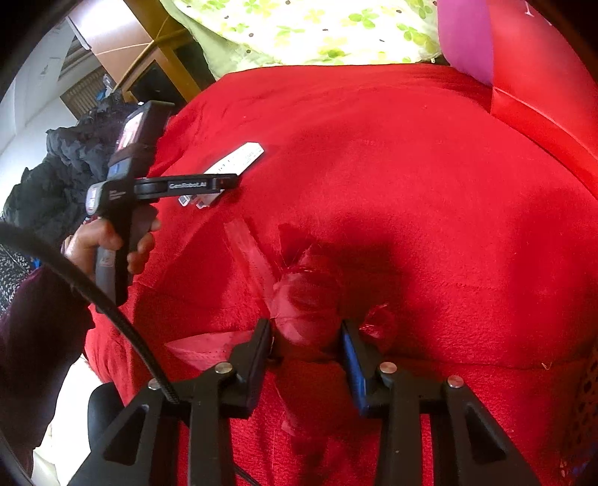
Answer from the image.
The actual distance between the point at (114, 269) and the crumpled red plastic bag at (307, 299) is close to 0.186 m.
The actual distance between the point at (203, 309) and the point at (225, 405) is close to 0.131 m.
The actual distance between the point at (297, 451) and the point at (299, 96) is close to 0.487 m.
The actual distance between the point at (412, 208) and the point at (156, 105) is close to 0.231 m.
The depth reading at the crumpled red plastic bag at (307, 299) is 0.109 m.
